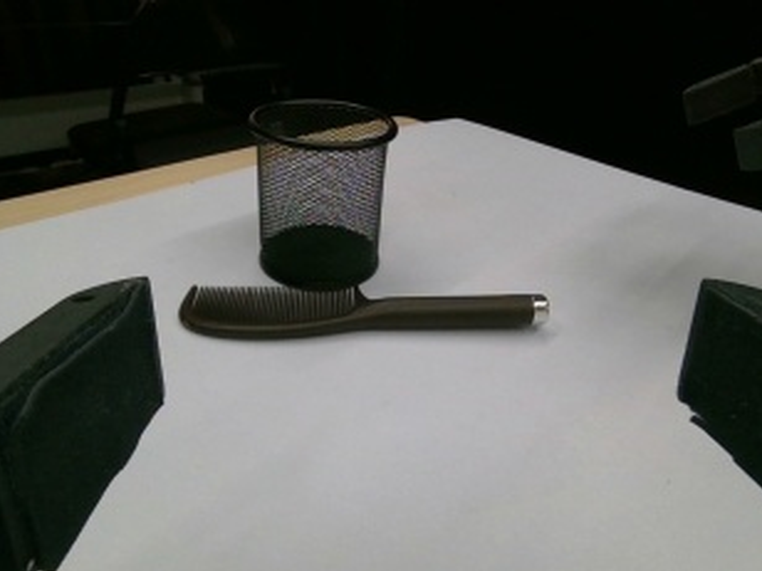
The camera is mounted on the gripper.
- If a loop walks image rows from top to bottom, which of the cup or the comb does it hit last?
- the comb
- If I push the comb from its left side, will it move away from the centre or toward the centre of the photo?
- toward the centre
